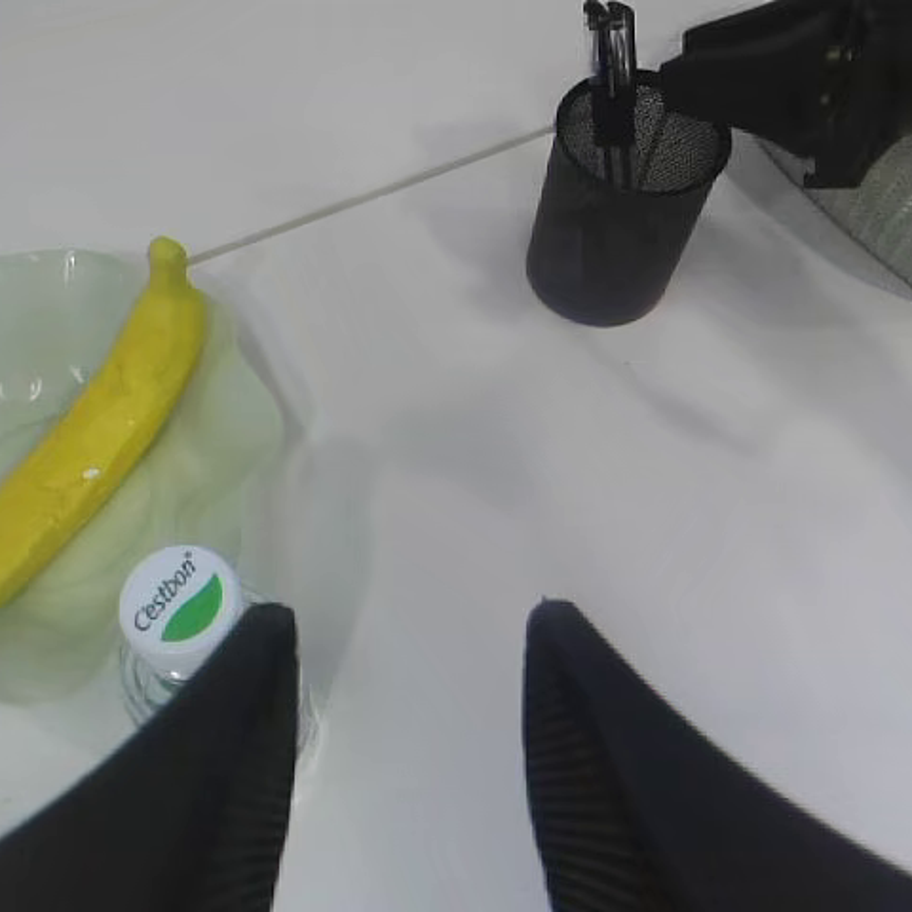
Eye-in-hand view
To line the gripper up with the bottle cap @ 175,597, it needs to move 0.061m left.
The bottle cap @ 175,597 lies ahead of the gripper tips, along the gripper axis, by 0.113m.
